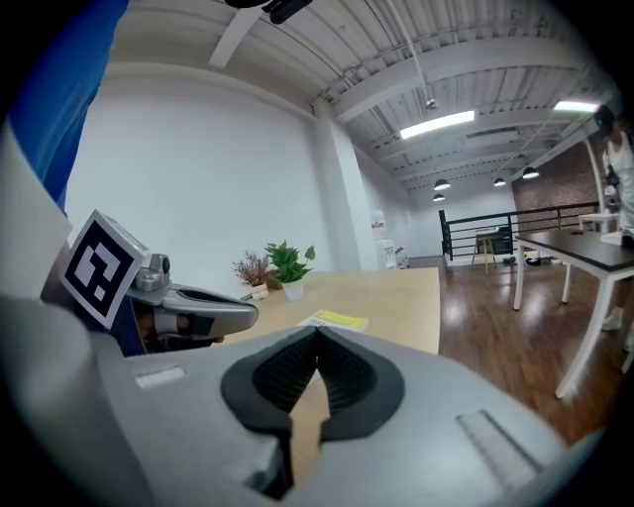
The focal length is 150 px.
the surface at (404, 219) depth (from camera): 4.69 m.
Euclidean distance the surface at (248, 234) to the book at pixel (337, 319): 0.86 m.
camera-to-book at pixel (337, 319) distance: 0.44 m.
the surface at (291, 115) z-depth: 1.41 m.
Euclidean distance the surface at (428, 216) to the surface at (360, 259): 4.80 m.
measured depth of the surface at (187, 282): 0.68 m.
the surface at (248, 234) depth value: 1.00 m.
